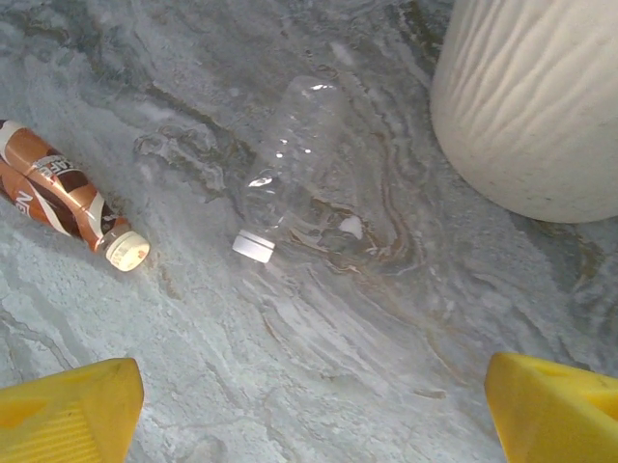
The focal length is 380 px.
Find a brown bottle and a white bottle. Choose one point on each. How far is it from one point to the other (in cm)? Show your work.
Brown bottle: pixel (45, 187), depth: about 30.0 cm
White bottle: pixel (301, 135), depth: about 35.6 cm
Gap across the image: about 21.2 cm
Depth gap = 35.6 - 30.0 = 5.6 cm
Distance = sqrt(gap across the image^2 + depth gap^2) = sqrt(21.2^2 + 5.6^2) = 21.9 cm
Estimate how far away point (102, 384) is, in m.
0.08
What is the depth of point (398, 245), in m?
0.33
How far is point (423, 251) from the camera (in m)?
0.32
